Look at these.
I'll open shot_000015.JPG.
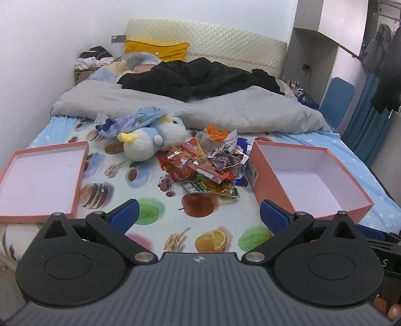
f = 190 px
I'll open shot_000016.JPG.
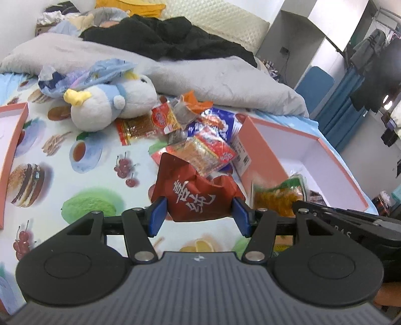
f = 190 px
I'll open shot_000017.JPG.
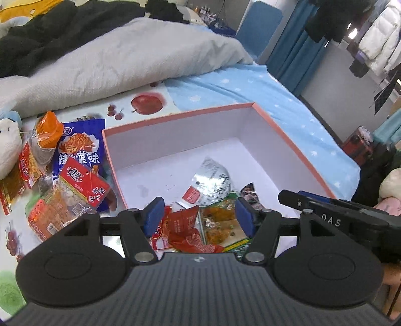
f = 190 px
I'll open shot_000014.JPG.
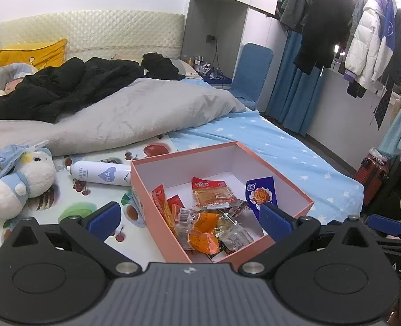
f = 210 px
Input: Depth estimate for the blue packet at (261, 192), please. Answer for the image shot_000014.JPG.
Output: 20.8 inches.
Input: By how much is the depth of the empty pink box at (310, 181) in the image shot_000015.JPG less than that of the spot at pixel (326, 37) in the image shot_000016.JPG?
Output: 28.8 inches.
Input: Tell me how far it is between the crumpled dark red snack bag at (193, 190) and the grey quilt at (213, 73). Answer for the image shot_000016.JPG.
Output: 25.7 inches.
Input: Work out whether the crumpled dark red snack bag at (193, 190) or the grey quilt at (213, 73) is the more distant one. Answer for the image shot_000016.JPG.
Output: The grey quilt.
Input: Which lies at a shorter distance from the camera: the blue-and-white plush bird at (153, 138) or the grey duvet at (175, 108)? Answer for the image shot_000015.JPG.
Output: The blue-and-white plush bird.
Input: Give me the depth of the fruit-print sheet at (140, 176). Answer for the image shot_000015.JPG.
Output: 20.6 inches.
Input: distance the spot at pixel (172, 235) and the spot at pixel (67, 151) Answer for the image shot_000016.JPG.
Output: 10.0 inches.
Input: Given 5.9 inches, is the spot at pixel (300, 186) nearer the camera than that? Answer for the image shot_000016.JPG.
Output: No.
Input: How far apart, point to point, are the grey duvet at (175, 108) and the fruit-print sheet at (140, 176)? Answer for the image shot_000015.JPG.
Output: 13.4 inches.
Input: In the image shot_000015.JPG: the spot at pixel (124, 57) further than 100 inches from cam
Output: No.
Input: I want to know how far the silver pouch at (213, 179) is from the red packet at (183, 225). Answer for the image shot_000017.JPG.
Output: 5.7 inches.
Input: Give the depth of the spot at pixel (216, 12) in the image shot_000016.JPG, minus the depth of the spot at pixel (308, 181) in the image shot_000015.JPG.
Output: 32.8 inches.
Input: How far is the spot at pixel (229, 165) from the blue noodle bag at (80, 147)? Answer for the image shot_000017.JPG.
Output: 12.6 inches.
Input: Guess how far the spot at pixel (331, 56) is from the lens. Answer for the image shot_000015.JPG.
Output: 58.4 inches.
